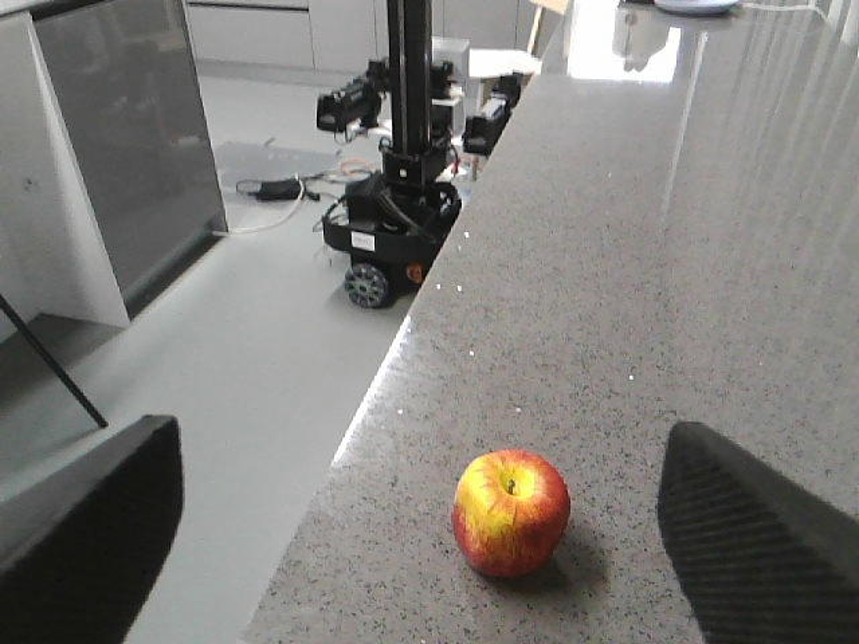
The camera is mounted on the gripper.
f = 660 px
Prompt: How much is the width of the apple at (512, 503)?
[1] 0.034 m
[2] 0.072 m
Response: 2

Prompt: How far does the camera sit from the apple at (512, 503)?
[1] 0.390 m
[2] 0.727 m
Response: 1

